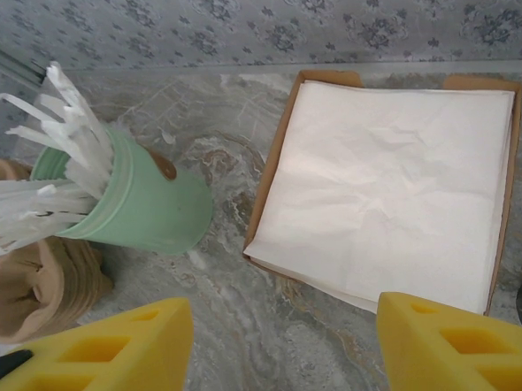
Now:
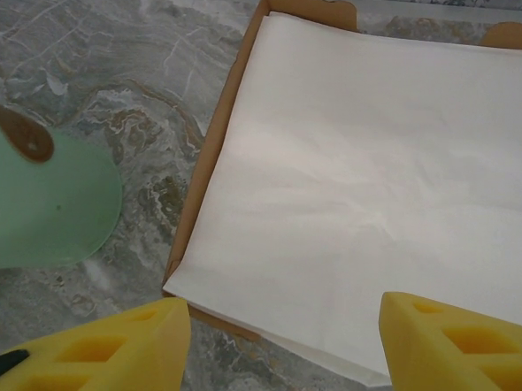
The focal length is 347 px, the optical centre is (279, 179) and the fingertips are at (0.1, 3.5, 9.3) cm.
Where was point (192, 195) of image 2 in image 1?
[259, 196]
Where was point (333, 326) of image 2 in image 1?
[351, 274]
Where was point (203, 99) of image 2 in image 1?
[264, 139]
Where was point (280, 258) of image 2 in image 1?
[316, 233]
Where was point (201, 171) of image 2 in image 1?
[264, 181]
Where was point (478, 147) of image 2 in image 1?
[442, 154]
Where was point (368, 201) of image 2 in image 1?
[371, 194]
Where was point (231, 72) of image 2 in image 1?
[281, 119]
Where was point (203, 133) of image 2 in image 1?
[264, 161]
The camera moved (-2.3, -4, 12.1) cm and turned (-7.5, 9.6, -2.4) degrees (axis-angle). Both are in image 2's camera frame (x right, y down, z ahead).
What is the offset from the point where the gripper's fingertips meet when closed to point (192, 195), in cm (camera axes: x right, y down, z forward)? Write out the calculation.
In image 1: (259, 196)
Lens distortion: small
Corrected for the turn = (259, 196) rotated by (7.5, -9.6, 2.4) degrees = (200, 148)
Shift in y = 148 - 195 = -47 px
Pixels from centre = 148 - 179 = -31 px
Depth = (focal length * move down - pixels from centre * move ahead) / shift = (347 * (-4) - (-31) * 12.1) / (-47) = (-1388 - (-375.1)) / (-47) = -1012.9 / (-47) = 21.6 cm
Right of the camera = (x - centre x) * depth / focal length = (192 - 279) * 21.6 / 347 = -5.4 cm
Down from the camera = (y - centre y) * depth / focal length = (195 - 179) * 21.6 / 347 = 1.0 cm
Offset = (right, down, depth) - fingertips = (-5.4, 1.0, 21.6) - (0.1, 3.5, 9.3) = (-5.5, -2.5, 12.3) cm
If I closed now, would that point be between the fingertips? no
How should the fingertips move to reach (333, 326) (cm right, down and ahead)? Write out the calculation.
In image 1: (351, 274)
Lens distortion: small
Corrected for the turn = (351, 274) rotated by (7.5, -9.6, 2.4) degrees = (288, 227)
Shift in y = 227 - 326 = -99 px
Pixels from centre = 227 - 179 = 48 px
Depth = (focal length * move down - pixels from centre * move ahead) / shift = (347 * (-4) - 48 * 12.1) / (-99) = (-1388 - 580.8) / (-99) = -1968.8 / (-99) = 19.9 cm
Right of the camera = (x - centre x) * depth / focal length = (333 - 279) * 19.9 / 347 = 3.1 cm
Down from the camera = (y - centre y) * depth / focal length = (326 - 179) * 19.9 / 347 = 8.4 cm
Offset = (right, down, depth) - fingertips = (3.1, 8.4, 19.9) - (0.1, 3.5, 9.3) = (3.0, 4.9, 10.6) cm
If I closed now, would that point be between the fingertips? no
